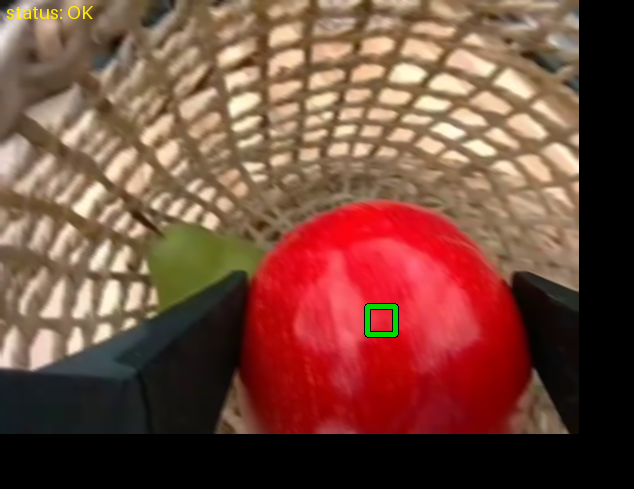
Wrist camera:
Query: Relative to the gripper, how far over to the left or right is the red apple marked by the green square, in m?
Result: Left: 0.004 m.
